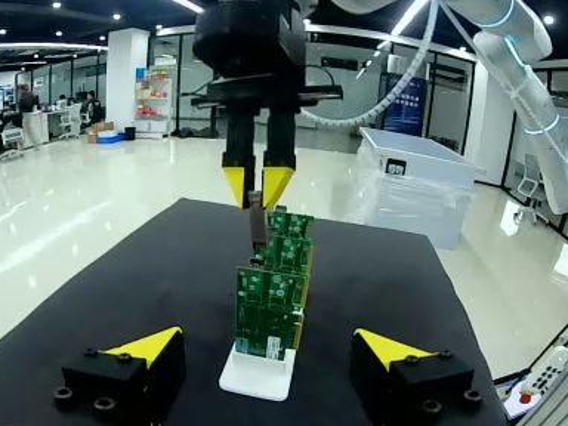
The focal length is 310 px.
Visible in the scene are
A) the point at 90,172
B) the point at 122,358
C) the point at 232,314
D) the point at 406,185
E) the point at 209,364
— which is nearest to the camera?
the point at 122,358

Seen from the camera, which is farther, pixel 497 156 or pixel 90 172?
pixel 497 156

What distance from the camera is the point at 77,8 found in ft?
10.884

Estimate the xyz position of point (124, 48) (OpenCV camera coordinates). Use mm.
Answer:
(-3021, -3184, 4801)

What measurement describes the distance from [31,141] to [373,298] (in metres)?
6.818

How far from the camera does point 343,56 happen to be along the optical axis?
499.1cm

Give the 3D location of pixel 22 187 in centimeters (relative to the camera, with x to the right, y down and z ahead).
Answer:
(-334.2, -35.2, 295.0)

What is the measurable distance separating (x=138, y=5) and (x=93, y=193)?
11.188 feet

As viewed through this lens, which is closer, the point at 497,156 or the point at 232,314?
the point at 232,314

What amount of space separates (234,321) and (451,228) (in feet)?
7.914

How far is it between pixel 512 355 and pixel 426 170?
4.916ft

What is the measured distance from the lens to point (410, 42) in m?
4.814

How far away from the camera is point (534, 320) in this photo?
4.939 feet

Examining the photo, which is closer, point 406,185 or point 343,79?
point 406,185

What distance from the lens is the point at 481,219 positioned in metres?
3.203

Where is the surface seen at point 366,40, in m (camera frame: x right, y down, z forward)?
(1.492, -3.109, 4.871)

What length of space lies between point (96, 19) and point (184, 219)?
213.84 inches

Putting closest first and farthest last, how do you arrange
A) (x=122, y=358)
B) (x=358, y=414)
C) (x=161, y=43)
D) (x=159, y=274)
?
(x=122, y=358)
(x=358, y=414)
(x=159, y=274)
(x=161, y=43)

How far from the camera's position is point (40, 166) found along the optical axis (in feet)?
12.484

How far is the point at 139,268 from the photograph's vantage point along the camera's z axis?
0.518m

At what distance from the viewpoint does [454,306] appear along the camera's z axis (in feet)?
1.605

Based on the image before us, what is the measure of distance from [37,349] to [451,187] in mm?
2586

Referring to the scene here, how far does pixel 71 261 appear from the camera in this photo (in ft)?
5.800
